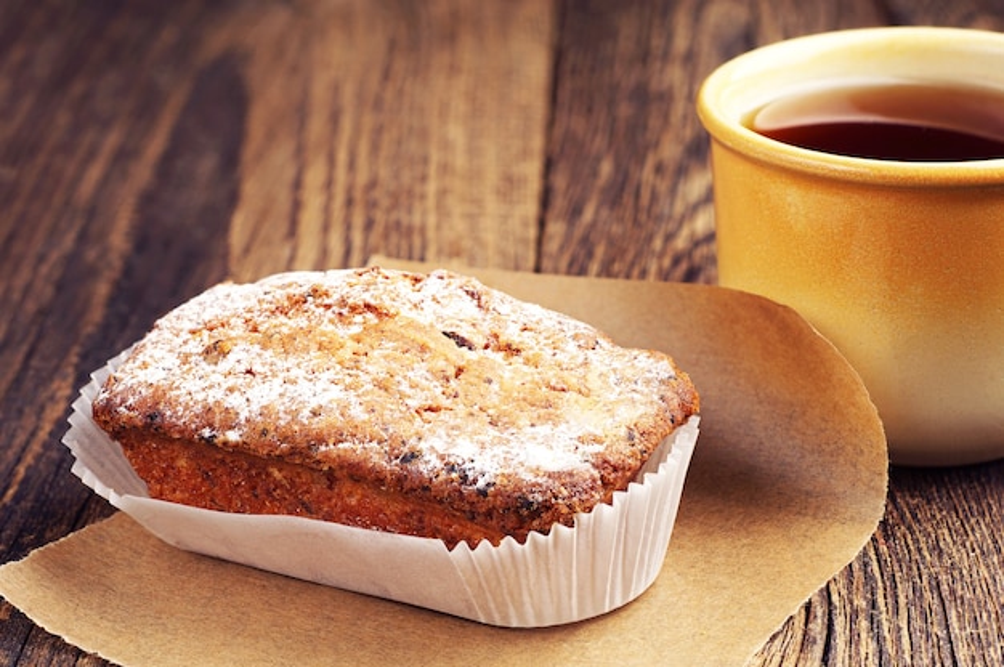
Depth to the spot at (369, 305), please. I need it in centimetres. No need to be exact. 38 centimetres
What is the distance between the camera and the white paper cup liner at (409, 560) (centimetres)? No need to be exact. 35 centimetres
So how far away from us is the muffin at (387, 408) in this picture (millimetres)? 358 millimetres
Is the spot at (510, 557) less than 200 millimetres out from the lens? no
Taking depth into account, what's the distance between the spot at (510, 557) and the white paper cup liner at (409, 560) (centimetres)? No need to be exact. 2 centimetres
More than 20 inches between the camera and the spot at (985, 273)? no
